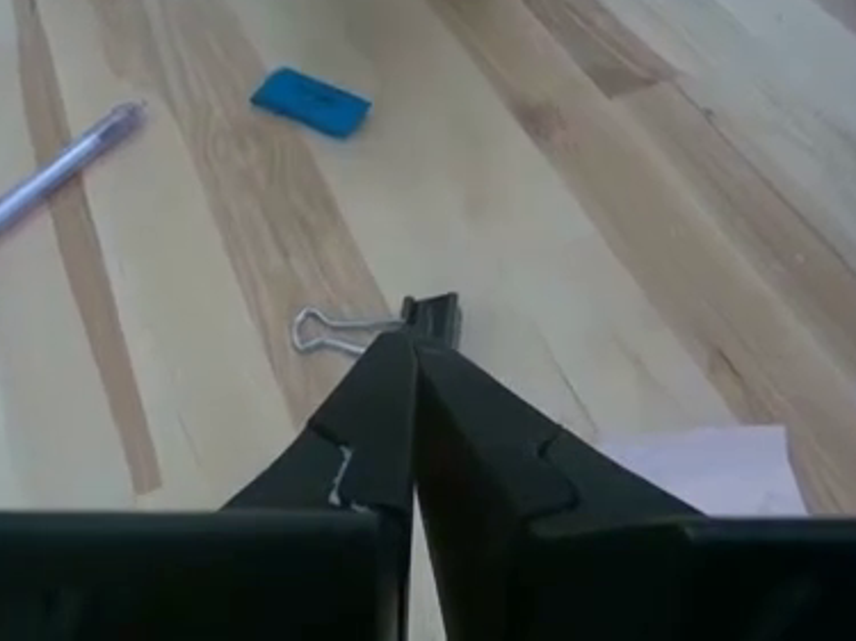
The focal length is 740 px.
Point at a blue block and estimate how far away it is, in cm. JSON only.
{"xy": [300, 96], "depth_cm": 31.7}
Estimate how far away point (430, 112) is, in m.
0.317
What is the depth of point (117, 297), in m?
0.266
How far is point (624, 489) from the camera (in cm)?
6.2
